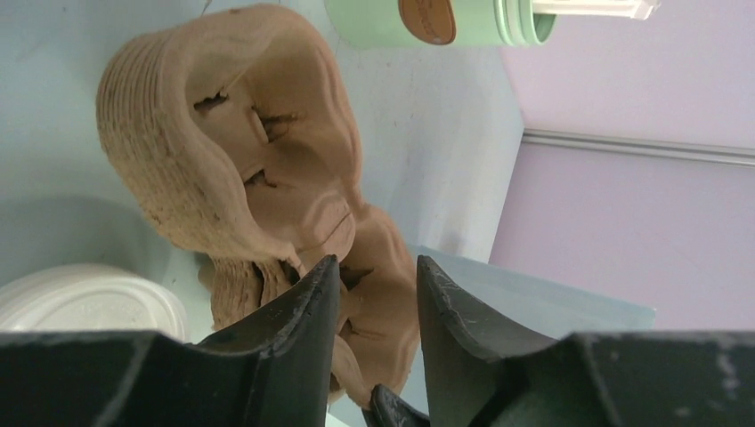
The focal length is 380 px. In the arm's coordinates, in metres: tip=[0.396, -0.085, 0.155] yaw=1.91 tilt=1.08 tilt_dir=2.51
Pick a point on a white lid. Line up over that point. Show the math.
White lid: pixel (82, 297)
Going straight down, the gripper lands at: (290, 235)
Gap right in the picture ≈ -0.061 m
Gap up in the picture ≈ -0.026 m
Picture right, in the arm's axes = (cos(yaw), sin(yaw)) = (cos(1.91), sin(1.91)) = (-0.333, 0.943)
Picture up, in the arm's axes = (-sin(yaw), cos(yaw)) = (-0.943, -0.333)
Move = gap right × picture right + gap up × picture up = -0.061 × (-0.333, 0.943) + (-0.026) × (-0.943, -0.333) = (0.045, -0.049) m
New position = tip + move = (0.396, -0.085) + (0.045, -0.049) = (0.441, -0.134) m
Length of the move = √(0.045² + (-0.049)²) = 0.067 m
Lined up already (within 0.02 m)? 0.067 ≥ 0.02, so no
